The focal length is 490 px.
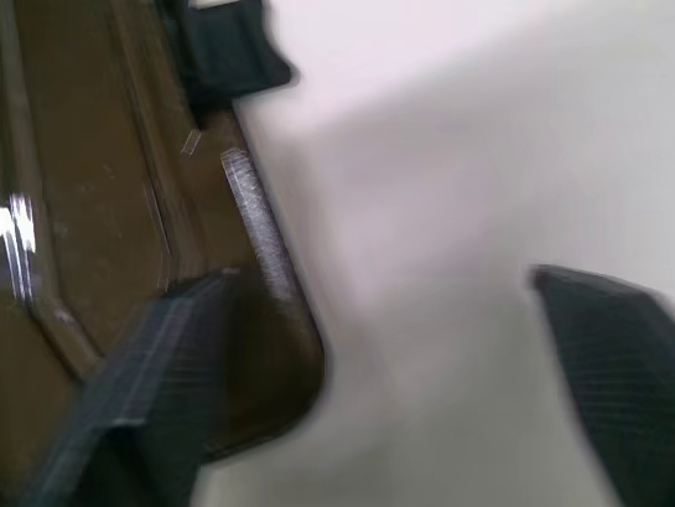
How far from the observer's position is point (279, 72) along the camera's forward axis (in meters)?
0.126

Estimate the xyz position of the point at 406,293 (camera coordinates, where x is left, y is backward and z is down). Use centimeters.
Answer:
(-1.5, -10.7, 0.9)

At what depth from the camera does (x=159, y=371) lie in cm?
6.3

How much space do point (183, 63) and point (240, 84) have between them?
0.052ft

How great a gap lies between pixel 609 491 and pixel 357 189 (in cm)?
7.6

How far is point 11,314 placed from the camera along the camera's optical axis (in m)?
0.101

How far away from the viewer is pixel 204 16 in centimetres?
12.6

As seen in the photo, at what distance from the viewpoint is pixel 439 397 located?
9.8cm

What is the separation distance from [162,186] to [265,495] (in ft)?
0.224

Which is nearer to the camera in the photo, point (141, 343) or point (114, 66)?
point (141, 343)

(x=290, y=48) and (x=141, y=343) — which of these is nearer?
(x=141, y=343)

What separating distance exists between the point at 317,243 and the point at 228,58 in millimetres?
53

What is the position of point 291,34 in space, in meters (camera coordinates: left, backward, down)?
(0.013, -0.134, -0.061)

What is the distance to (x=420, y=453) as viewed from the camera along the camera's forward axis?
0.094 metres

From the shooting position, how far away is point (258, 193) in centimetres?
10.9

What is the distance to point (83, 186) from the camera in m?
0.111

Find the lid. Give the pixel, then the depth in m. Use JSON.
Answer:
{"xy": [86, 184], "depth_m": 0.111}
